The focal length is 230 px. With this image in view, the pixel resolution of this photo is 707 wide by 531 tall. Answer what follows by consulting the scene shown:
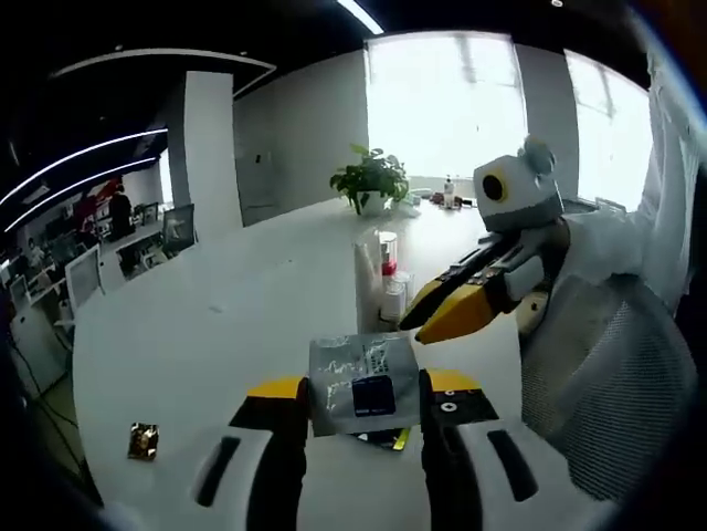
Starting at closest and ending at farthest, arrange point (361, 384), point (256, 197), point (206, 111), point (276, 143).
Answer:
1. point (361, 384)
2. point (206, 111)
3. point (276, 143)
4. point (256, 197)

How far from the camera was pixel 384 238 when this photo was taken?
11.81 inches

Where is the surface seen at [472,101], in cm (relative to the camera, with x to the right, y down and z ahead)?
(116.6, -168.8, 174.5)

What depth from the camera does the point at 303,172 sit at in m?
2.820

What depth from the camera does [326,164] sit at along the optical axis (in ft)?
8.720

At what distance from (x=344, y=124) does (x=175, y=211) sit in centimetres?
205.1

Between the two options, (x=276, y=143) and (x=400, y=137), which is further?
(x=276, y=143)

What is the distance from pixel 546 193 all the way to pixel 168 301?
29.31 inches

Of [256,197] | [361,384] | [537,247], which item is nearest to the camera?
[361,384]

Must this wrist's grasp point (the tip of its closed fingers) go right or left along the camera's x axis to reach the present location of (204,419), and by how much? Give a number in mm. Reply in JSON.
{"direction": "left", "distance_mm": 196}

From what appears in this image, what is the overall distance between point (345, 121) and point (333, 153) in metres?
0.427

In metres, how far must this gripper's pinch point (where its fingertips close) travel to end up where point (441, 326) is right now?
0.056

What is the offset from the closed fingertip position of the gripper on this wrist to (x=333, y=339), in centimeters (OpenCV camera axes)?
(-1.2, -0.8, 0.7)

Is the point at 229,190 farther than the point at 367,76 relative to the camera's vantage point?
Yes

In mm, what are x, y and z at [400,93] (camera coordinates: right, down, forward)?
(457, -1880, 2018)

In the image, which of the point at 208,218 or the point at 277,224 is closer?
the point at 277,224

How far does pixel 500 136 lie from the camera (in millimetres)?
1781

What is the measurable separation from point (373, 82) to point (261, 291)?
2687 millimetres

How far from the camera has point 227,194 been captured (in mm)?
2509

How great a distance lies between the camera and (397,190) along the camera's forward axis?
108.8cm

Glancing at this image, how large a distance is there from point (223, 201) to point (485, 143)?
121.08 inches

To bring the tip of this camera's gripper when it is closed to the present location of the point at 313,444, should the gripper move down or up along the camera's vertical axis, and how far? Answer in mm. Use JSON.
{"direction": "down", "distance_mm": 143}

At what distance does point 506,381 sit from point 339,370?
0.893ft

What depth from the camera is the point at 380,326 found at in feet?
0.926

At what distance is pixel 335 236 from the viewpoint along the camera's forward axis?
860mm

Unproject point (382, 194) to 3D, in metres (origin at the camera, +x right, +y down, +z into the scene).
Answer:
(0.113, -0.336, 1.058)

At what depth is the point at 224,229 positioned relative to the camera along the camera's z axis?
2.592m
